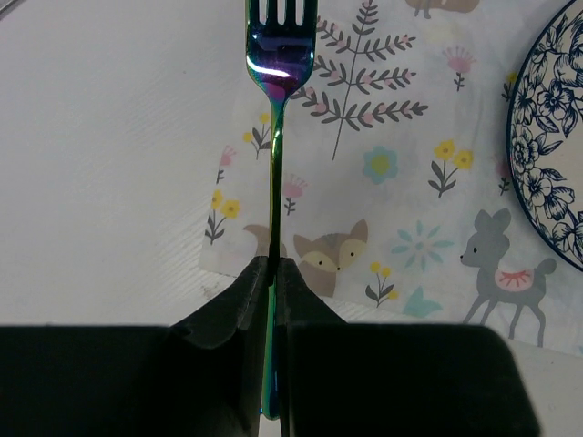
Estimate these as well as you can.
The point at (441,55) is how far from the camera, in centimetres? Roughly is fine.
25 centimetres

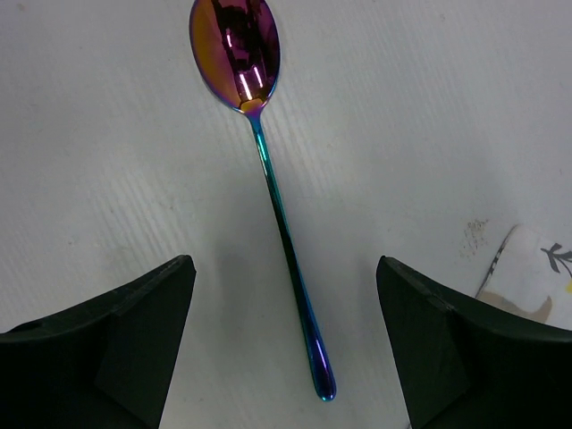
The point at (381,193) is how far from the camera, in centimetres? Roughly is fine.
18 centimetres

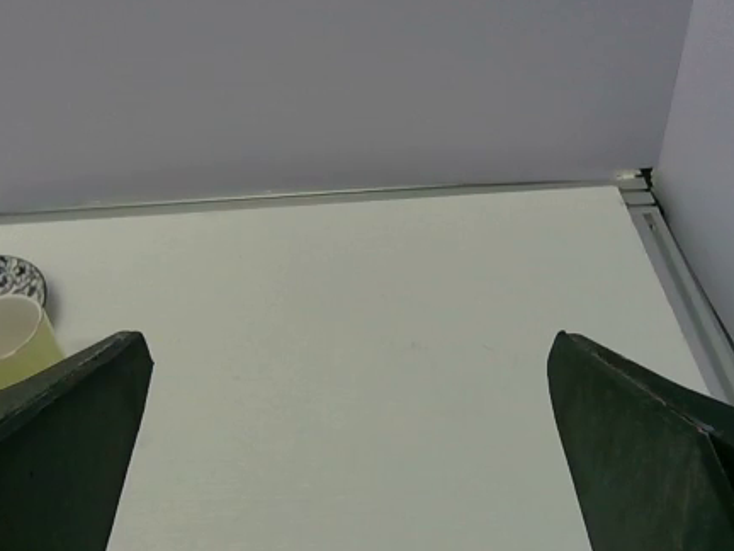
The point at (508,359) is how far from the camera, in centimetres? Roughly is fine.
61 centimetres

